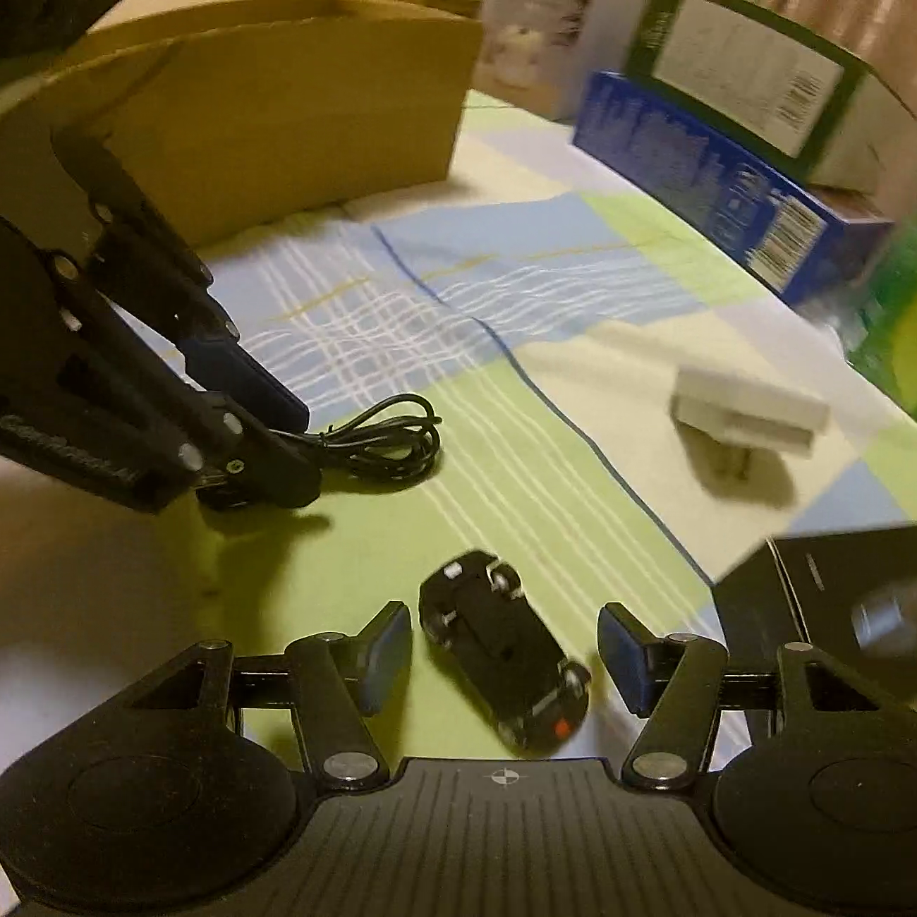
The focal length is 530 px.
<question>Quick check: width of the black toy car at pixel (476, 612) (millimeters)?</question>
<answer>28 mm.</answer>
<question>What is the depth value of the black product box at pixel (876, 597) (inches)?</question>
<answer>6.4 in.</answer>
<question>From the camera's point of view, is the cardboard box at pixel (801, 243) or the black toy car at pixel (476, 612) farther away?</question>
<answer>The cardboard box.</answer>
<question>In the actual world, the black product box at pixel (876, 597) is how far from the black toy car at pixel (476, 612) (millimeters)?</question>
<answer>152 mm.</answer>
